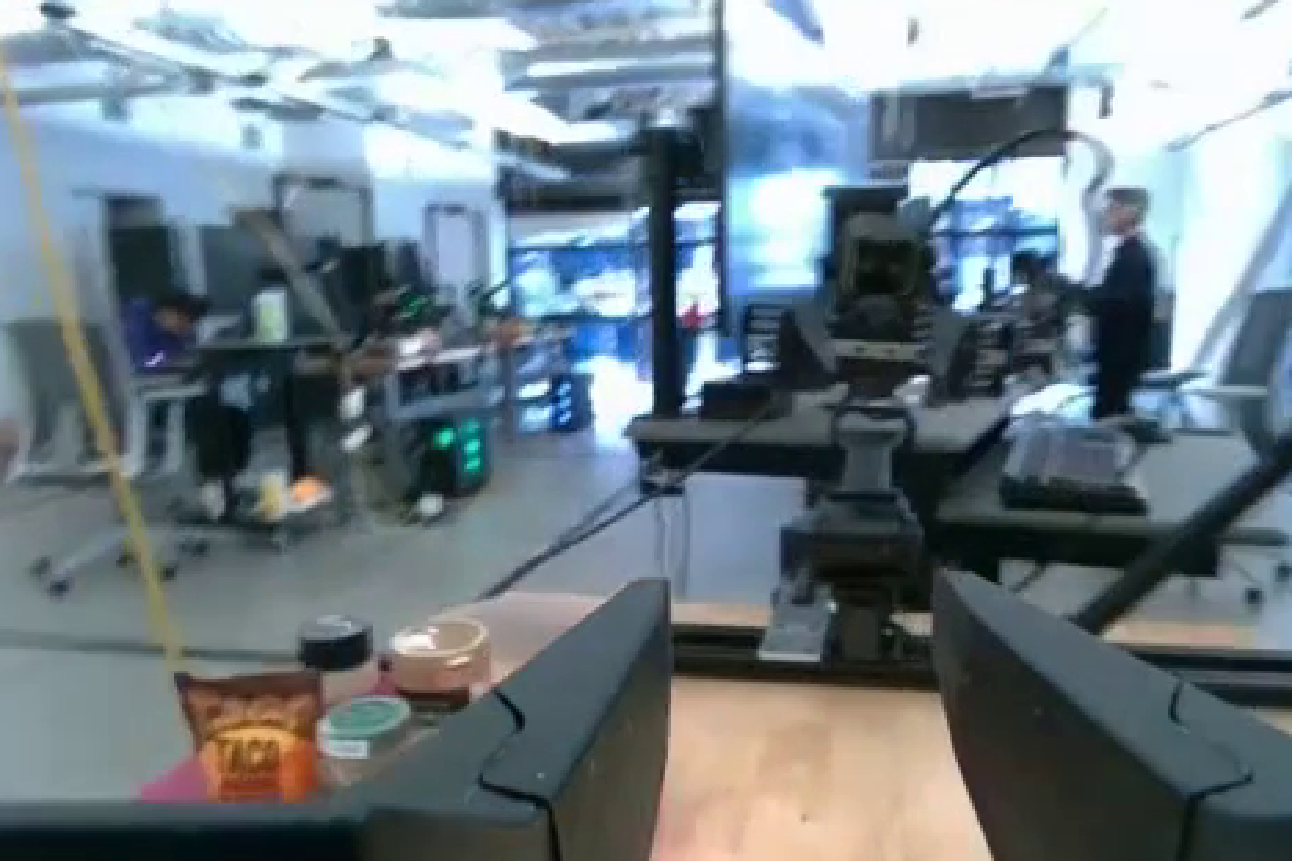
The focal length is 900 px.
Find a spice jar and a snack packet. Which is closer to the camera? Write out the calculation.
Spice jar: at (443, 647), depth: about 53.7 cm
Snack packet: at (252, 713), depth: about 47.7 cm
Comparison: 47.7 < 53.7
Answer: snack packet
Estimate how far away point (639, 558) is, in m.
3.776
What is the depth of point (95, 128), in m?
5.006
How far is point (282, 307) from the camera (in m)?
4.130
